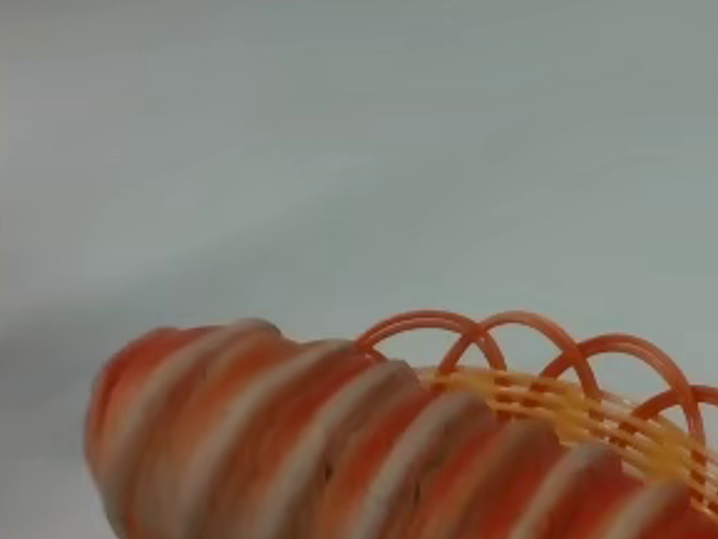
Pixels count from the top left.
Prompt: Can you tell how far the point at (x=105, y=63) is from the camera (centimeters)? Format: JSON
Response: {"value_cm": 71.3}

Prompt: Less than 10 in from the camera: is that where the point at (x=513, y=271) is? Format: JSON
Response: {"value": false}

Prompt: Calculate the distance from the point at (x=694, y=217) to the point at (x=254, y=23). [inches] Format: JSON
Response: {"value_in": 12.2}

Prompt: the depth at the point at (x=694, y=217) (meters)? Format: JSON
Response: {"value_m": 0.474}

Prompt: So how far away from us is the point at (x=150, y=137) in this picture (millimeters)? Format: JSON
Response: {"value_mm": 624}

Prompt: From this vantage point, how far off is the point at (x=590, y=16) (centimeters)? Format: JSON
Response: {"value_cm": 64.4}

